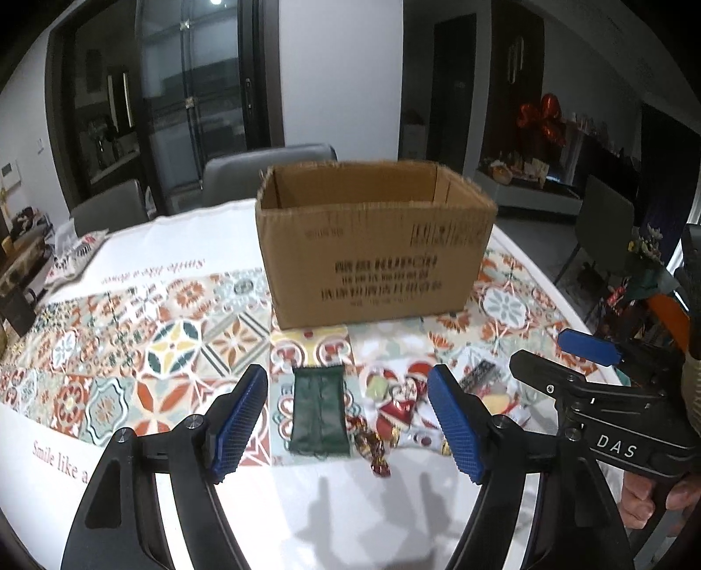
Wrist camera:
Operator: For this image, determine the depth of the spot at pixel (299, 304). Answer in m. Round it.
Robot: About 0.28 meters
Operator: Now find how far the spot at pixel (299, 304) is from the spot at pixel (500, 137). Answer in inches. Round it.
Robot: About 103 inches
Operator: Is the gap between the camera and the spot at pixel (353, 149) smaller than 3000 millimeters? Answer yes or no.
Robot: Yes
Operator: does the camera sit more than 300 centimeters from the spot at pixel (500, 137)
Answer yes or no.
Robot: No
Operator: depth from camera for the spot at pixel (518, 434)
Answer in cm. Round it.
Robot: About 7 centimeters
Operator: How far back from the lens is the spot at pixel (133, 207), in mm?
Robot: About 611 millimeters
